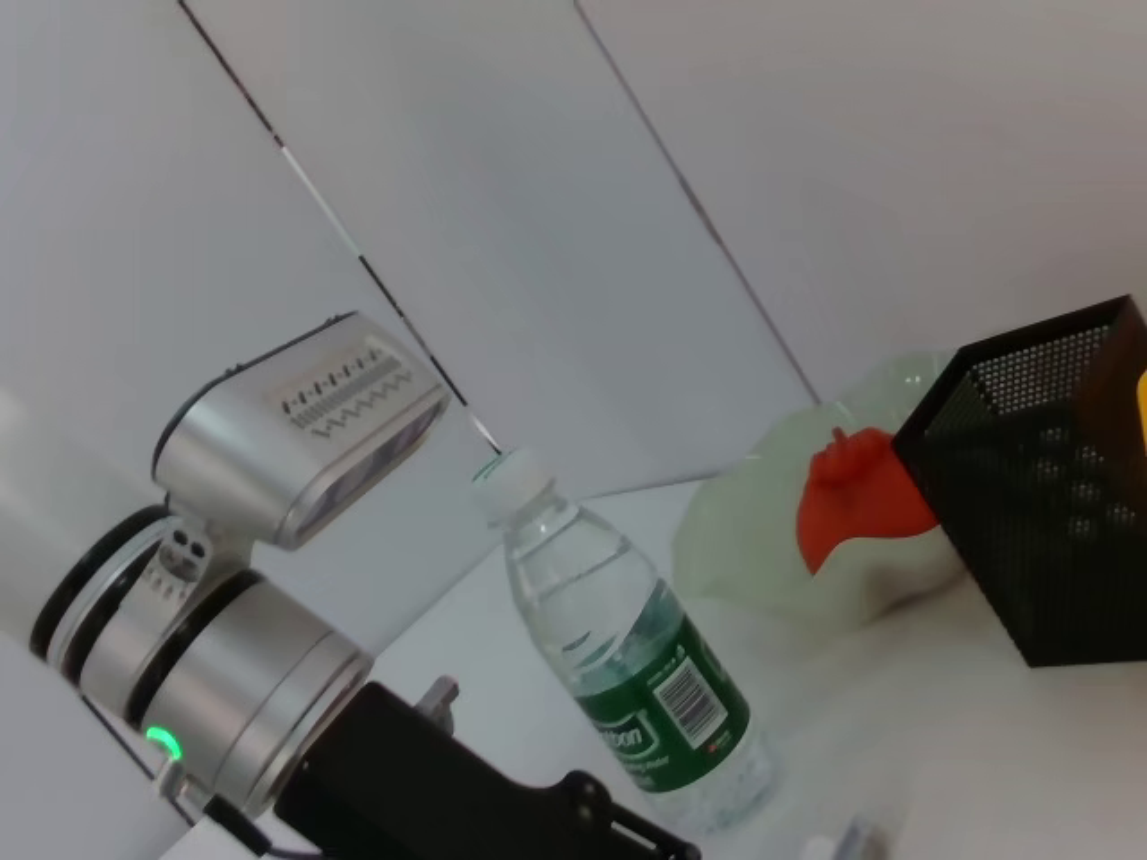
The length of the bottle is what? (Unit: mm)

179 mm

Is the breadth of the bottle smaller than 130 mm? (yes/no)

yes

